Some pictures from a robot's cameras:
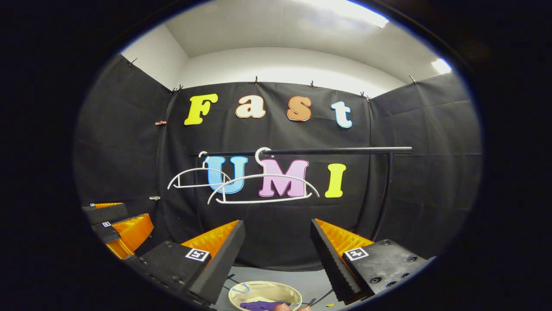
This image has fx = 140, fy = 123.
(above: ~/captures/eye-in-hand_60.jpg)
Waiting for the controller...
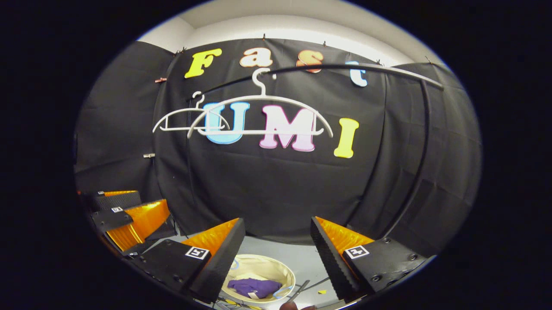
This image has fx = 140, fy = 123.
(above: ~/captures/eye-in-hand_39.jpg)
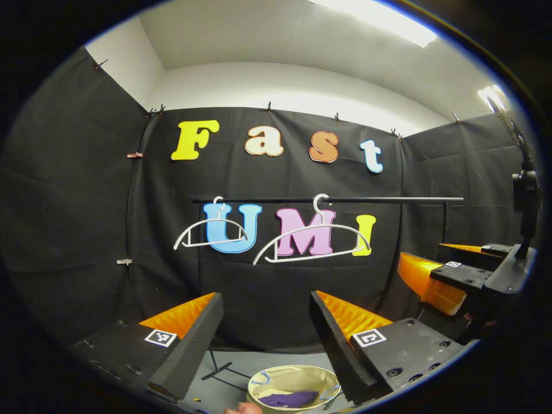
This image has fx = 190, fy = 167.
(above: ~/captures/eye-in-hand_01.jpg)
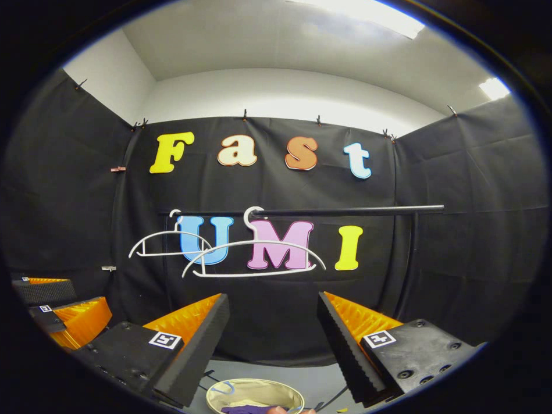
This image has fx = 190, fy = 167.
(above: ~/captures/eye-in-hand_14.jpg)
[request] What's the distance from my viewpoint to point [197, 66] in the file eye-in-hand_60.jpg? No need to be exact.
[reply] 110cm or so.
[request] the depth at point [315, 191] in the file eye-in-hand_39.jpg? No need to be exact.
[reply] The camera is 92cm from point [315, 191] in the file eye-in-hand_39.jpg.
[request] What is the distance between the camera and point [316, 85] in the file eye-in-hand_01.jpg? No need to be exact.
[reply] It's roughly 135cm from the lens.
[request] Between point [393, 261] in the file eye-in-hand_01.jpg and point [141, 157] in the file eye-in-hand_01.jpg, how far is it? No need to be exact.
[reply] Around 192cm, point to point.
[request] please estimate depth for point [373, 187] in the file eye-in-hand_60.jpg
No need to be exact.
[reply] The depth is 95cm.
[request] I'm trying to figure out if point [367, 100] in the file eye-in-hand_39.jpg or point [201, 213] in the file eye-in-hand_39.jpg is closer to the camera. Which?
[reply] Point [367, 100] in the file eye-in-hand_39.jpg is closer.
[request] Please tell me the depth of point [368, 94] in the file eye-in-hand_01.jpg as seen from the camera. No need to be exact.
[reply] Estimated at 137cm.
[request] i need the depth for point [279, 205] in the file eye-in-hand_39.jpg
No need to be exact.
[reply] About 93cm.
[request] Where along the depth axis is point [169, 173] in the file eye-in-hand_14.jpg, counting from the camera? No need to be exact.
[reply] Looks like 98cm.
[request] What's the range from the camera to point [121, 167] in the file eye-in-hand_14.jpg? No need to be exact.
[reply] Looks like 89cm.
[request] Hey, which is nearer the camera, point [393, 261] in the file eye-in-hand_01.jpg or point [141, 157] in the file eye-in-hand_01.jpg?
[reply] Pretty sure it's point [141, 157] in the file eye-in-hand_01.jpg.
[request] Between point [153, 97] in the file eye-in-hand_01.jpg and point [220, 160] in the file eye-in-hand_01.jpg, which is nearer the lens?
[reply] That would be point [220, 160] in the file eye-in-hand_01.jpg.
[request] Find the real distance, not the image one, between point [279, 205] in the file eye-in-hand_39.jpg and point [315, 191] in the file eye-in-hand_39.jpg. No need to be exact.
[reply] Just about 27cm.
